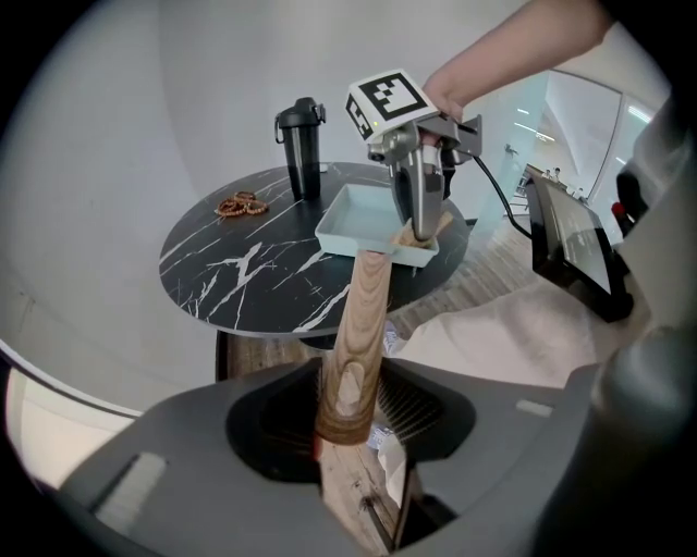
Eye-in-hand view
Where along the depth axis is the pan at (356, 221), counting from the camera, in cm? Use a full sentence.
Relative to the camera, the pan at (356, 221) sits at a depth of 29.6 cm.

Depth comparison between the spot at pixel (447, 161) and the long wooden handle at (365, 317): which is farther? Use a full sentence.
As for the spot at pixel (447, 161) and the long wooden handle at (365, 317), the farther away is the spot at pixel (447, 161).

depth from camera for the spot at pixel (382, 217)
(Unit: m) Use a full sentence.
In this image, the depth of the spot at pixel (382, 217) is roughly 0.311 m.

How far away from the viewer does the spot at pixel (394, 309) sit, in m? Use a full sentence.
The camera sees the spot at pixel (394, 309) at a depth of 0.179 m.

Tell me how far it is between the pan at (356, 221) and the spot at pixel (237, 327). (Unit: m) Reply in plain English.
Straight-line distance, the pan at (356, 221) to the spot at pixel (237, 327): 0.254 m.

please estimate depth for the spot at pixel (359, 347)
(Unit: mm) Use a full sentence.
The camera sees the spot at pixel (359, 347) at a depth of 103 mm.

